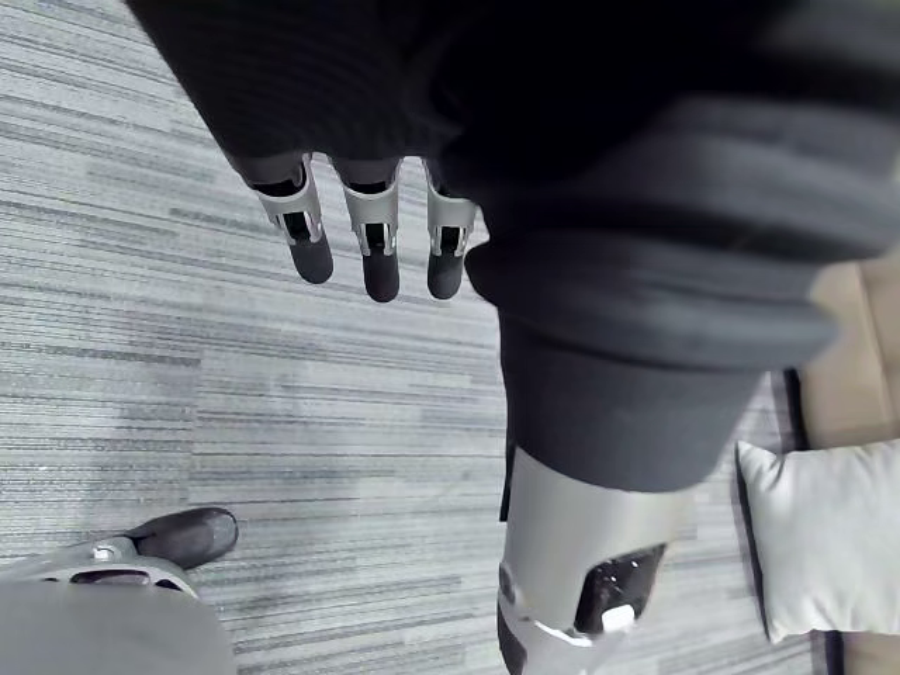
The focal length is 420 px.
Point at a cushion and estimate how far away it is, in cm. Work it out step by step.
Position in the image: (823, 505)
Edges: (819, 450), (822, 629)
Size in pixels = sqrt((822 - 819)**2 + (629 - 450)**2) = 179 px
Actual size ~ 40.2 cm
Depth = focal length * actual size / size in pixels = 420 * 40.2 / 179 = 94.3 cm
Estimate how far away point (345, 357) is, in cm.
61.9
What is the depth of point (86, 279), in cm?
51.8
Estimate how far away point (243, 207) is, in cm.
60.0
